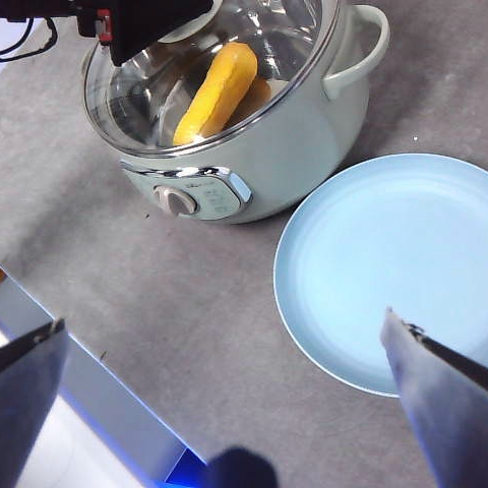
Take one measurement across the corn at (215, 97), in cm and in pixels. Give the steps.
True size: about 4.1 cm
Edge pixels: (198, 88), (236, 108)
Size in the image = sqrt((236 - 198)^2 + (108 - 88)^2) = 43 px
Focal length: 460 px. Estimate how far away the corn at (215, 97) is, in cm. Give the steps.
Distance = focal length * true size / size in the image = 460 * 4.1 / 43 = 43.9 cm
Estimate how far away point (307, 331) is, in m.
0.376
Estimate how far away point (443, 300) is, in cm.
35.2
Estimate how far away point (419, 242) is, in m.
0.377
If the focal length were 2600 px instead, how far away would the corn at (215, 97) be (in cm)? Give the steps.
Distance = focal length * true size / size in the image = 2600 * 4.1 / 43 = 247.9 cm
